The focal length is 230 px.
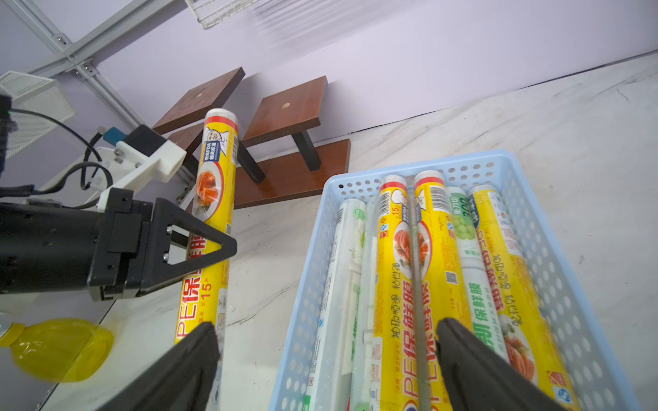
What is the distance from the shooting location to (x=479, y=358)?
70 mm

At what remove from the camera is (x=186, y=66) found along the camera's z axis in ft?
1.788

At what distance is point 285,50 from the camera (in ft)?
1.605

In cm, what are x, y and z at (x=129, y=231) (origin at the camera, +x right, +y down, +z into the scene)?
(-15.2, 2.2, 17.8)

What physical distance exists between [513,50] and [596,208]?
309 mm

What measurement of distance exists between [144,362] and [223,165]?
38.1 centimetres

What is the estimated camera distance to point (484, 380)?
6.7 centimetres

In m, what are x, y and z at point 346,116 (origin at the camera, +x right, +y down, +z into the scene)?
(0.055, -0.196, 0.569)

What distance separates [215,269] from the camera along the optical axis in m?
0.221

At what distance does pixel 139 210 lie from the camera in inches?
7.64

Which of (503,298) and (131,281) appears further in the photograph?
(503,298)

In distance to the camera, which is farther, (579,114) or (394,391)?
(579,114)

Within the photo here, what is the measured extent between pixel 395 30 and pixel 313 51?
16.6 centimetres

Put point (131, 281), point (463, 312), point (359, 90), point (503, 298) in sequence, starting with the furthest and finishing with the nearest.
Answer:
1. point (359, 90)
2. point (503, 298)
3. point (463, 312)
4. point (131, 281)

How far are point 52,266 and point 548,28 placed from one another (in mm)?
714

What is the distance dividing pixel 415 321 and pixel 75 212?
31.2 centimetres

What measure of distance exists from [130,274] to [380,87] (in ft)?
1.702

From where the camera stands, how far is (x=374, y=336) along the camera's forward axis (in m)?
0.223

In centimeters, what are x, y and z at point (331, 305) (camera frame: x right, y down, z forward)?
(0.9, 12.2, 28.7)

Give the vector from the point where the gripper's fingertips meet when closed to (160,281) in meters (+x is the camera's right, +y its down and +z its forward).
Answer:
(-0.128, 0.007, 0.084)

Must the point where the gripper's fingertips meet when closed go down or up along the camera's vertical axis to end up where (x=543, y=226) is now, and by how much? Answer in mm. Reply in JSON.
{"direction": "up", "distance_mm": 28}

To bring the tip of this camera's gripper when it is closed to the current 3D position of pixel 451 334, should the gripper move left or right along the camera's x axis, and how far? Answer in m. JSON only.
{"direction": "right", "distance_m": 0.046}

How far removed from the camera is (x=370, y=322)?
25.6 cm

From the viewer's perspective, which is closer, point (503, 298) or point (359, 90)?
point (503, 298)

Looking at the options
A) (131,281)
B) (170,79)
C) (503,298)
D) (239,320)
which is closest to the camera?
(131,281)

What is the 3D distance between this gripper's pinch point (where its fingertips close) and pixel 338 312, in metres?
0.203

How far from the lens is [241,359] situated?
1.097 ft
